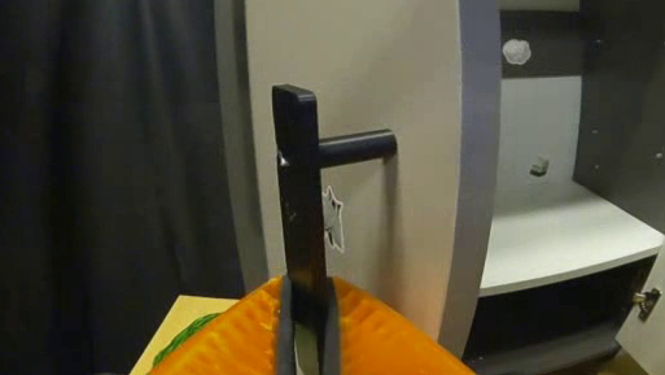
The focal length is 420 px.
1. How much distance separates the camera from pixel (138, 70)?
approximately 0.853 m
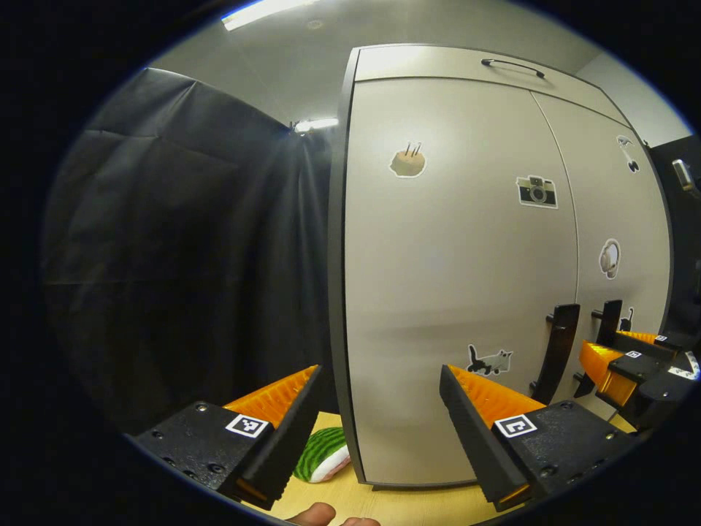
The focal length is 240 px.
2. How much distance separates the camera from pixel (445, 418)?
approximately 0.198 m
